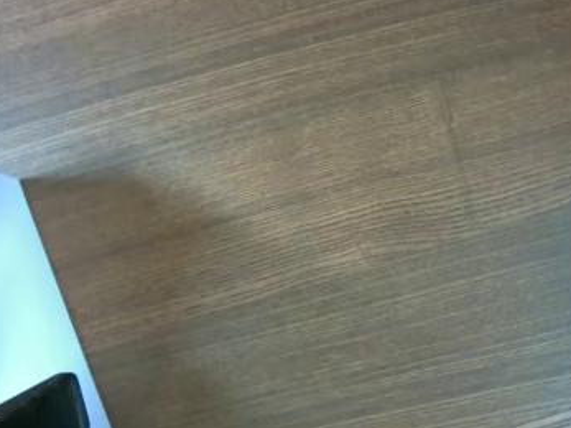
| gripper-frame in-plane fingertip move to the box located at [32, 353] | 16.9 cm left and 11.4 cm down |
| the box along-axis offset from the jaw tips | 14.7 cm |
